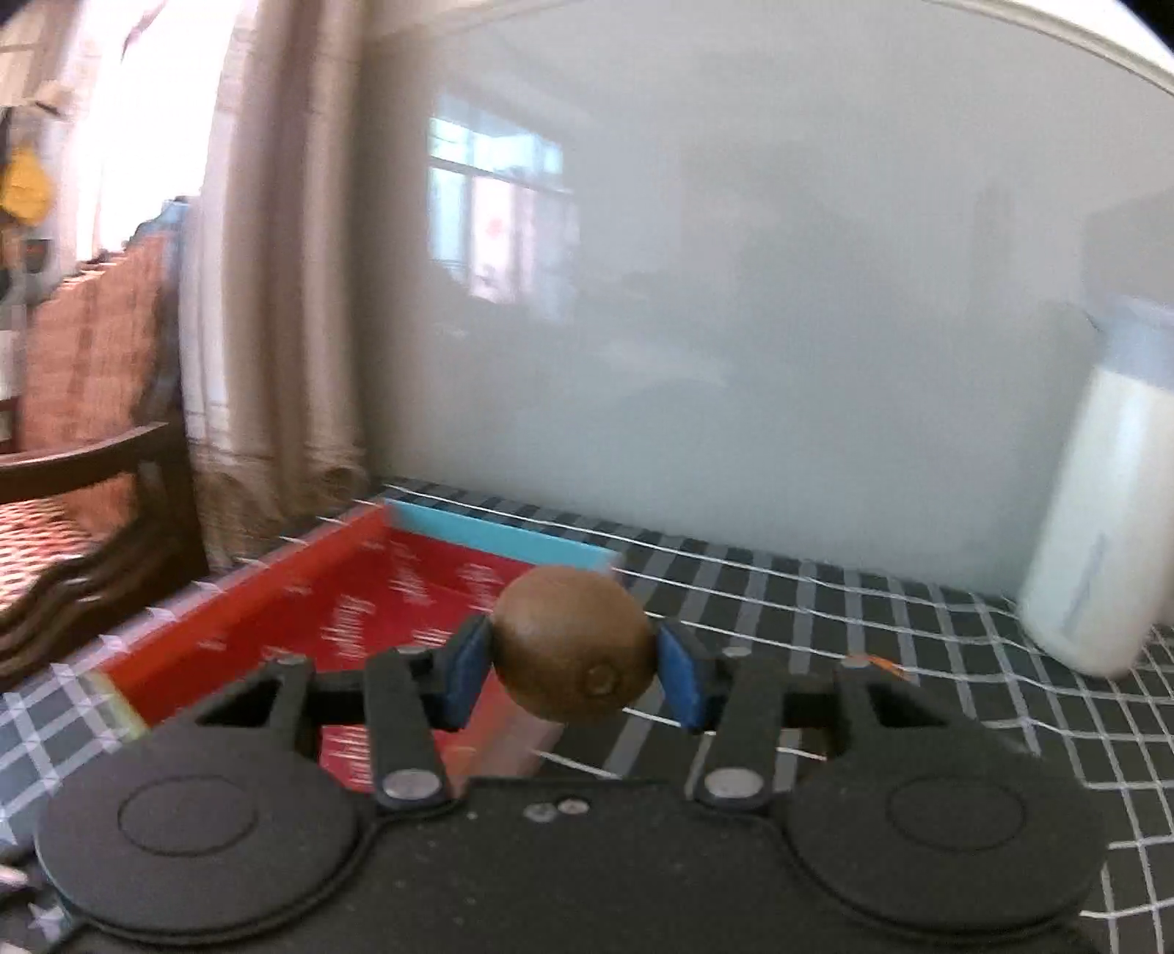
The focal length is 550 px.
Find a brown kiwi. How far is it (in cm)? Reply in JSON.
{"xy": [572, 641], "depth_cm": 11.1}
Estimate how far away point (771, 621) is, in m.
0.35
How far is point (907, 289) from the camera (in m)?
0.36
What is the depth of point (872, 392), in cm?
39.8
